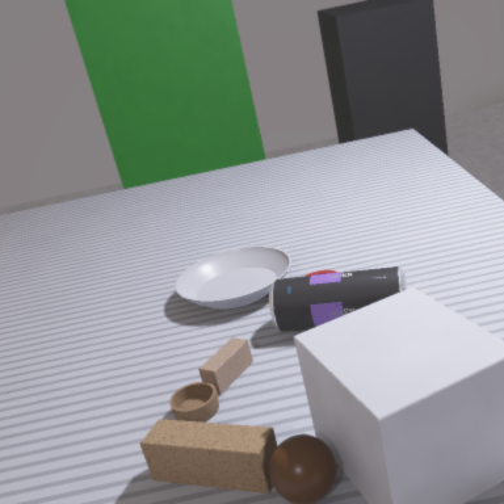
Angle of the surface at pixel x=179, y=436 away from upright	90 deg
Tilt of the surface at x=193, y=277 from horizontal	45 deg
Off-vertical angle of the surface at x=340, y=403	0 deg
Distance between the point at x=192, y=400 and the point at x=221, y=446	122 millimetres
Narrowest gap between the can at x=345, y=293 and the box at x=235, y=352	39 millimetres
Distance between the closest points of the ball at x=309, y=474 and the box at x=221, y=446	5 millimetres
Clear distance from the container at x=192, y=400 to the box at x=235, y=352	4 millimetres
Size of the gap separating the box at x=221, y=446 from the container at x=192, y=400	34 millimetres
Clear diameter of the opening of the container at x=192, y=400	35 millimetres
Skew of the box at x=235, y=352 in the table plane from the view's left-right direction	56 deg
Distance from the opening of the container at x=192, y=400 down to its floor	12 millimetres
